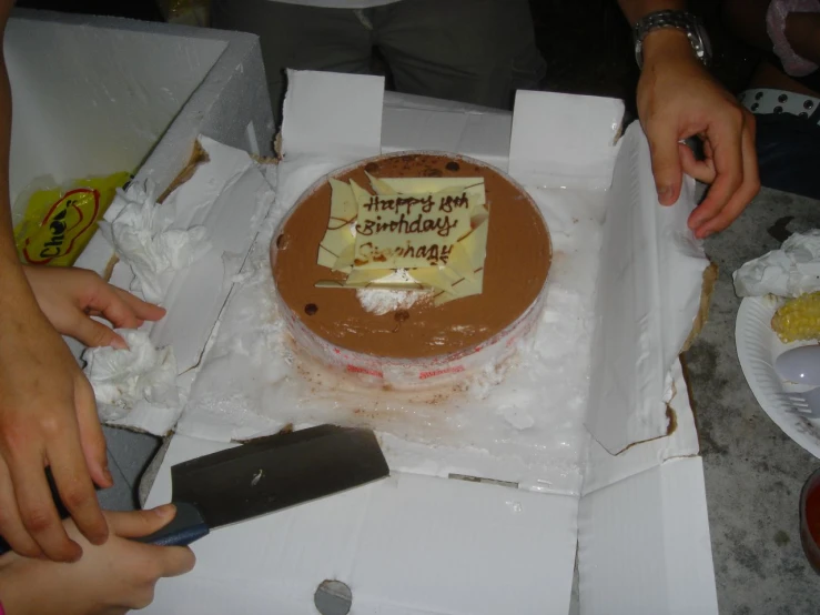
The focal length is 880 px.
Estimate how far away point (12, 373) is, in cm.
56.1
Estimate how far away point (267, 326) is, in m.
0.755
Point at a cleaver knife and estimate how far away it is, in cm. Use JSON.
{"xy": [267, 479], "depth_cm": 65.6}
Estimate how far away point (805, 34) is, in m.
1.028
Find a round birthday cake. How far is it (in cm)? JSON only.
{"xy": [411, 268], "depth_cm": 71.3}
